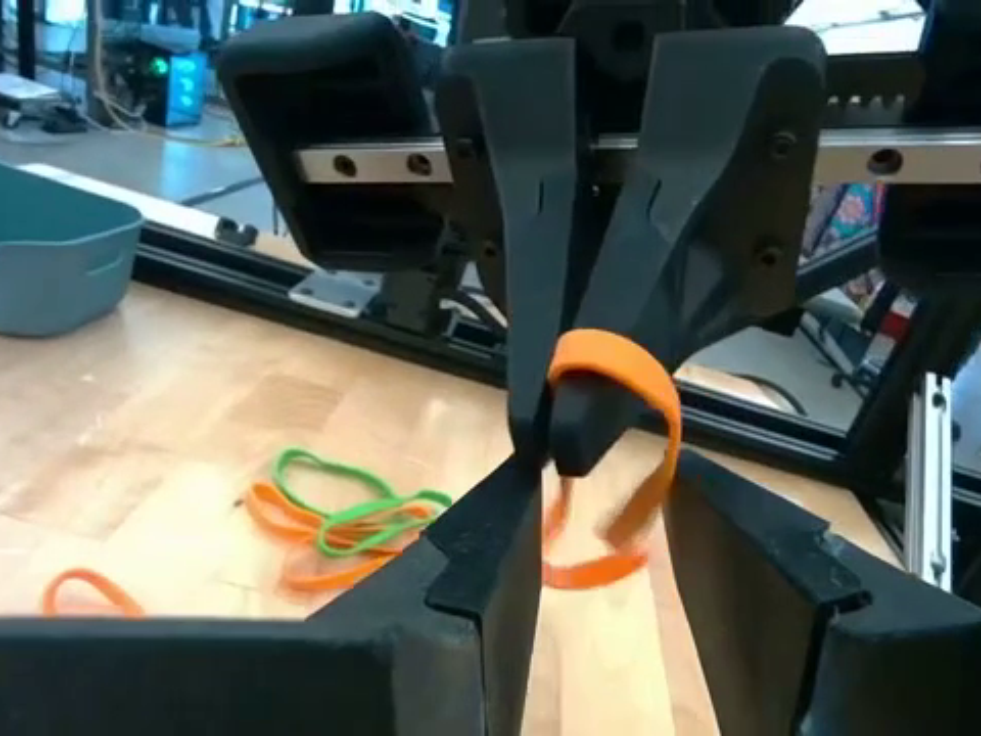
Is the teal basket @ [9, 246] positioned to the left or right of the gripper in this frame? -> Left
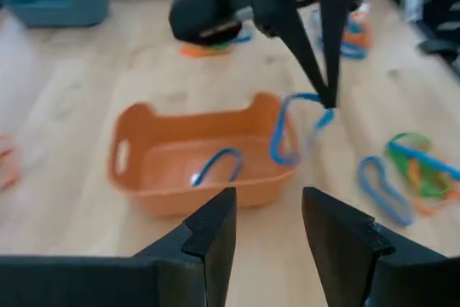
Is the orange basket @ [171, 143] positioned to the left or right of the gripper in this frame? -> Left
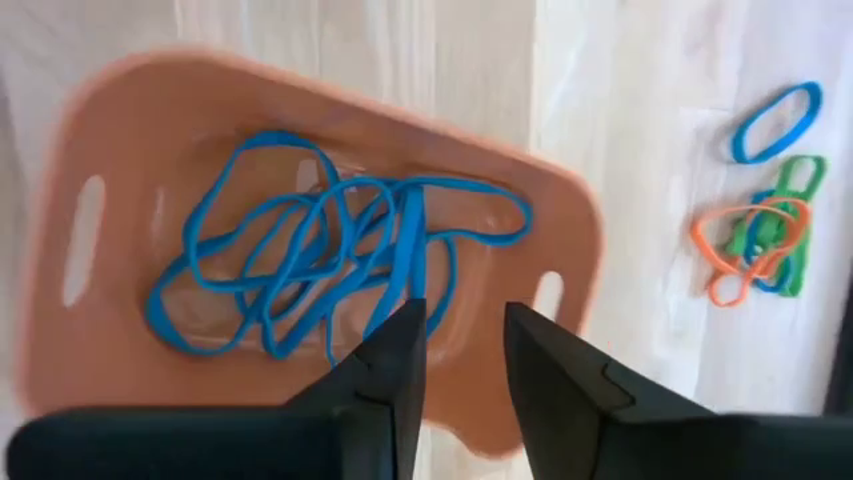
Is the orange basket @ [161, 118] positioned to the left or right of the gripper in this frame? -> Left
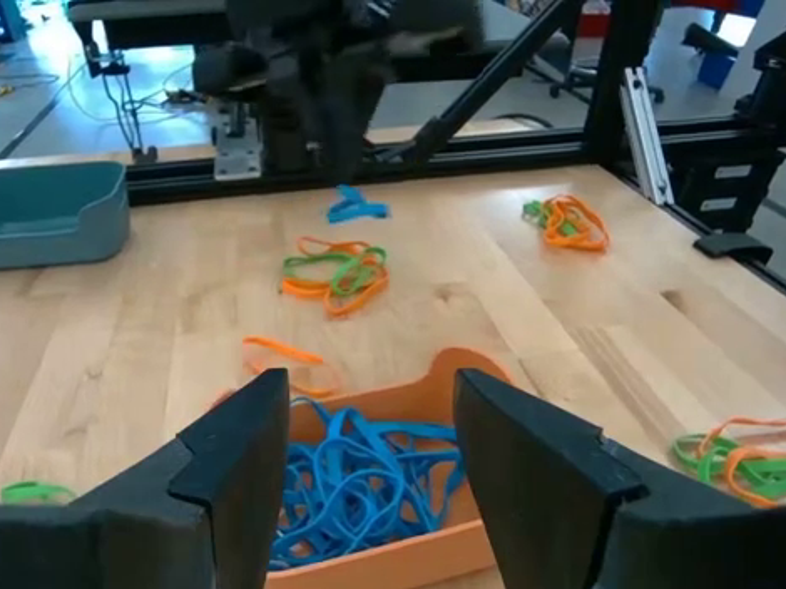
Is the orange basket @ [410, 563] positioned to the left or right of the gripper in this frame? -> Right
